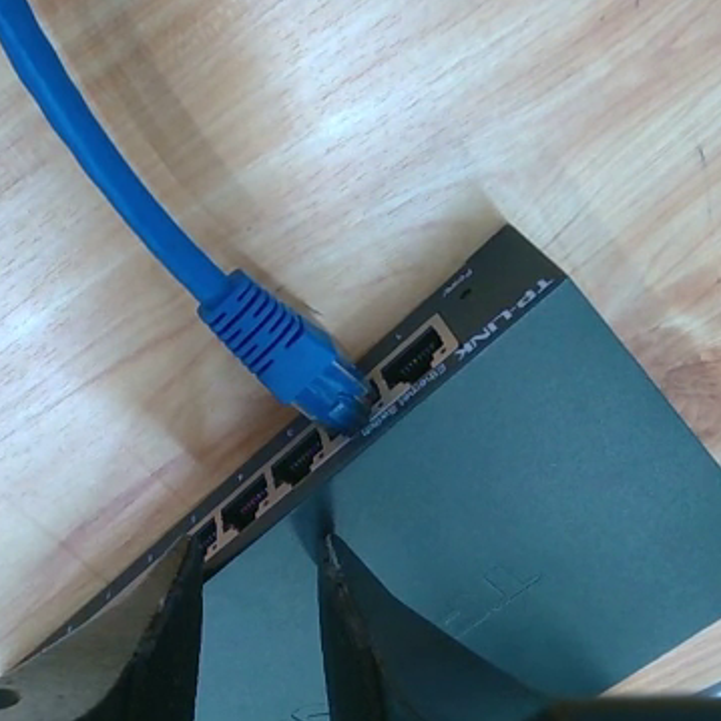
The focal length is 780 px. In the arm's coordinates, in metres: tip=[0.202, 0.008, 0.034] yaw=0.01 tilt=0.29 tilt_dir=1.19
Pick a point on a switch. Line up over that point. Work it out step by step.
Switch: at (537, 483)
Spot straight below the gripper: (260, 561)
Offset right in the picture: about 0.052 m
Offset up in the picture: about 0.014 m
Picture right, in the arm's axes = (cos(yaw), sin(yaw)) = (cos(0.01), sin(0.01)) = (1.000, 0.010)
Picture up, in the arm's axes = (-sin(yaw), cos(yaw)) = (-0.010, 1.000)
Move = offset right * picture right + offset up * picture up = 0.052 * (1.000, 0.010) + 0.014 * (-0.010, 1.000) = (0.052, 0.015) m
Target = tip + move = (0.202, 0.008) + (0.052, 0.015) = (0.254, 0.023) m
Length of the move = sqrt(0.052^2 + 0.015^2) = 0.054 m
Lined up before the move (within 0.02 m)? 0.054 >= 0.02, so no
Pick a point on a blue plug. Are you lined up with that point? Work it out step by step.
Blue plug: at (286, 350)
Spot straight below the gripper: (260, 561)
Offset right in the picture: about 0.005 m
Offset up in the picture: about 0.040 m
Picture right, in the arm's axes = (cos(yaw), sin(yaw)) = (cos(0.01), sin(0.01)) = (1.000, 0.010)
Picture up, in the arm's axes = (-sin(yaw), cos(yaw)) = (-0.010, 1.000)
Move = offset right * picture right + offset up * picture up = 0.005 * (1.000, 0.010) + 0.040 * (-0.010, 1.000) = (0.005, 0.040) m
Target = tip + move = (0.202, 0.008) + (0.005, 0.040) = (0.207, 0.048) m
Length of the move = sqrt(0.005^2 + 0.040^2) = 0.040 m
Lined up (within 0.02 m)? 0.040 >= 0.02, so no
